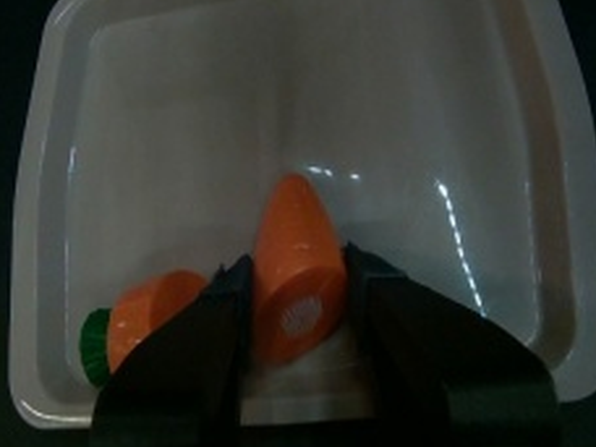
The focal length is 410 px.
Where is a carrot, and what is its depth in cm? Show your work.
Location: (299, 267)
Endpoints: (254, 269), (343, 269)
Size in pixels = 343 - 254 = 89 px
Actual size ~ 2.8 cm
Distance from the camera = focal length * actual size / size in pixels = 410 * 2.8 / 89 = 12.9 cm
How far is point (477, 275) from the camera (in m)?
0.145
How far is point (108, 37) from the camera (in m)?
0.195
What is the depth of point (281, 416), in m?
0.137
